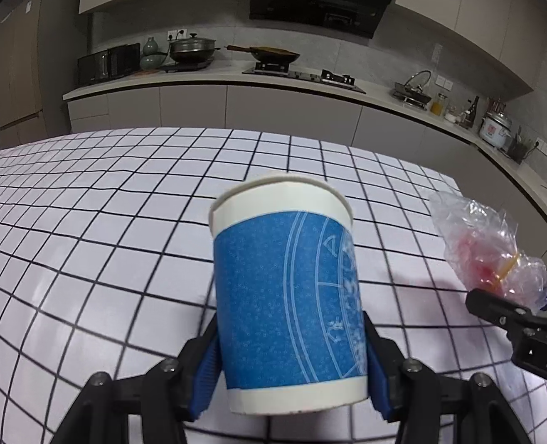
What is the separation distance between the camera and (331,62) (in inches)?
62.74

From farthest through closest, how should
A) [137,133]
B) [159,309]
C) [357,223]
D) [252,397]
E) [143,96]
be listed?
[143,96] > [137,133] > [357,223] > [159,309] > [252,397]

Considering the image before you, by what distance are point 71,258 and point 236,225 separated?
0.179m

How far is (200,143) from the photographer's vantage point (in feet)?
1.128

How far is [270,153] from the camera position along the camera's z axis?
335mm

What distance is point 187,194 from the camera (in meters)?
0.246

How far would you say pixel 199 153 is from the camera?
0.320 m

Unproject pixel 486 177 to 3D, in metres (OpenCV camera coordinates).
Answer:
(1.304, -0.329, 1.151)

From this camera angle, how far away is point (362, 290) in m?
0.177

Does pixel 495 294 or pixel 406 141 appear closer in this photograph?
pixel 495 294

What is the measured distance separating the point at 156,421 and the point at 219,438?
73 millimetres

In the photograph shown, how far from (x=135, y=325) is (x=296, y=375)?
0.398 ft

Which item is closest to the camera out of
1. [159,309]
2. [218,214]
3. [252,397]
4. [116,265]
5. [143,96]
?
[252,397]

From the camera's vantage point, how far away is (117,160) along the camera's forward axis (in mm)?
297

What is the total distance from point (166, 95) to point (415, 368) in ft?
5.429

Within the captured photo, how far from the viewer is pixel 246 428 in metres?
0.099

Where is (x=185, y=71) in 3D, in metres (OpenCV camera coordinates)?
(-0.578, -0.997, 1.384)

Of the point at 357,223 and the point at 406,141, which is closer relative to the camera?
the point at 357,223

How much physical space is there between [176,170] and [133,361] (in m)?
0.218

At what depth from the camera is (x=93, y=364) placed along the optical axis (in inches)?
4.29

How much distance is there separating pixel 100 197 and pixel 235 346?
0.809ft

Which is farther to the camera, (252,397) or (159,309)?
(159,309)

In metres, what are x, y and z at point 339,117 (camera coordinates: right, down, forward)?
(0.369, -0.609, 1.346)
